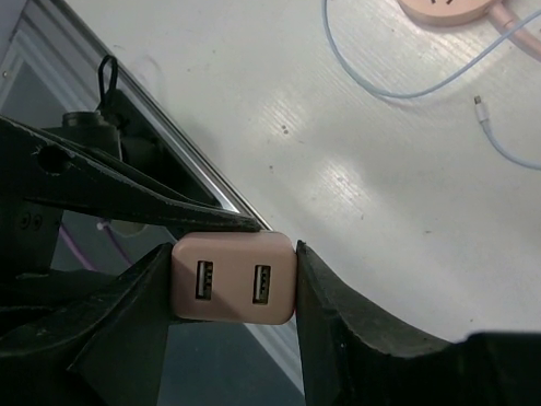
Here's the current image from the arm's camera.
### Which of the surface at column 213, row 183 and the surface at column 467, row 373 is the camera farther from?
surface at column 213, row 183

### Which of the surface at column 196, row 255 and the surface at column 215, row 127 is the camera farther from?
surface at column 215, row 127

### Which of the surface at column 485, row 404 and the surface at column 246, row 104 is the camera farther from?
surface at column 246, row 104

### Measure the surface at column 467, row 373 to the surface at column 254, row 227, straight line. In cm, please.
12.7

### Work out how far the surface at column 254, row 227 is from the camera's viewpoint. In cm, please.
16.2

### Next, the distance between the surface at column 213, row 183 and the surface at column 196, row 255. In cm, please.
34.0

